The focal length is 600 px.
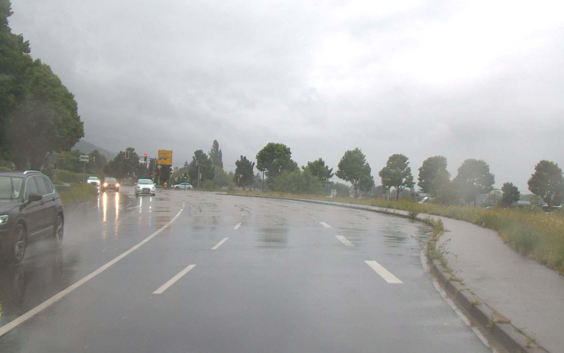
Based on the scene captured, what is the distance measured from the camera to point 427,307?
7641mm

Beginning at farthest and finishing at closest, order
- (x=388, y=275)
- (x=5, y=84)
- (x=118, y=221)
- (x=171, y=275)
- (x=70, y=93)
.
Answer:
(x=70, y=93) → (x=5, y=84) → (x=118, y=221) → (x=388, y=275) → (x=171, y=275)

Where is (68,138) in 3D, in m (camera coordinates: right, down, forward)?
(-21.91, -3.68, 62.03)

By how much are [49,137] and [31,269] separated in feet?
161

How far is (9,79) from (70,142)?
1534 inches

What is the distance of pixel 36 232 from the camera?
11.8 m

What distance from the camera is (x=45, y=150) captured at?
63371mm

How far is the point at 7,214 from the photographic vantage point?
11.1 meters

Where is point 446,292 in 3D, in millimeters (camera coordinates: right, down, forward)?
(2444, 1638, 8808)

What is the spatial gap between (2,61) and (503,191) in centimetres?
3090

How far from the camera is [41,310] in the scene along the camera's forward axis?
280 inches

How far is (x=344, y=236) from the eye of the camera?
18292 mm

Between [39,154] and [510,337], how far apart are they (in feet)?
207

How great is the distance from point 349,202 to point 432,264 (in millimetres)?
43191

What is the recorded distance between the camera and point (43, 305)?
7.31 metres

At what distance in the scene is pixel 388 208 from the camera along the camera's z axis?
40.5 m

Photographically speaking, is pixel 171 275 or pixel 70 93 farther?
pixel 70 93

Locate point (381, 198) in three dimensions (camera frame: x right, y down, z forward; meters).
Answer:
(8.70, 1.84, 52.00)

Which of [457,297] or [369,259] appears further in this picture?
[369,259]

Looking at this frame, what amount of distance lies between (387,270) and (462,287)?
2.68m

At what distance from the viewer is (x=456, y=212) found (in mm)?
31959

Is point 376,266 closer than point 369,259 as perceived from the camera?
Yes

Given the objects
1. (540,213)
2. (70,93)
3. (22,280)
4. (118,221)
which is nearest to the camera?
(22,280)
